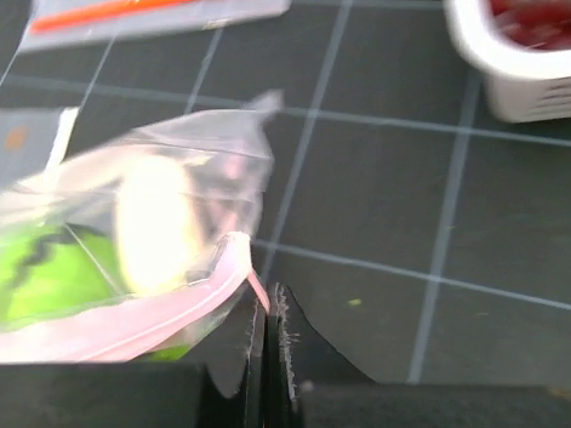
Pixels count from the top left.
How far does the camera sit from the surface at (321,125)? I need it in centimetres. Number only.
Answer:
35.6
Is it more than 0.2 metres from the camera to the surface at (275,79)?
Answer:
yep
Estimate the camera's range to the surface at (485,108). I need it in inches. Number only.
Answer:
13.1
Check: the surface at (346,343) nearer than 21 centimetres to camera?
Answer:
nope
